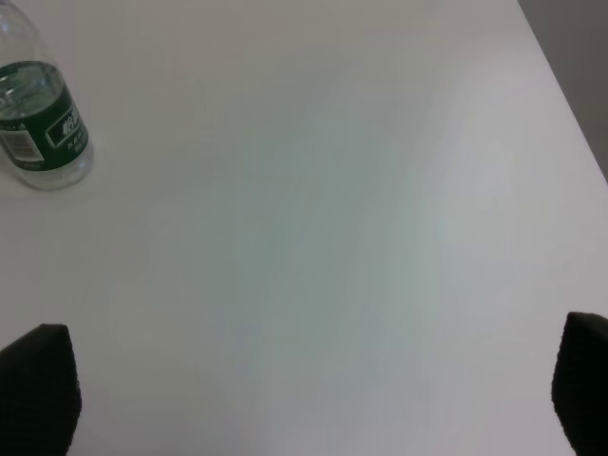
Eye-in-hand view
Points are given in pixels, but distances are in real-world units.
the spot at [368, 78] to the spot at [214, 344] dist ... 11.2 inches
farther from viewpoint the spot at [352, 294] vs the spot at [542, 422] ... The spot at [352, 294]
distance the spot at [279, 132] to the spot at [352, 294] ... 6.5 inches
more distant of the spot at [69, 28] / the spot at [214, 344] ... The spot at [69, 28]
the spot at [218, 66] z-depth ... 20.8 inches
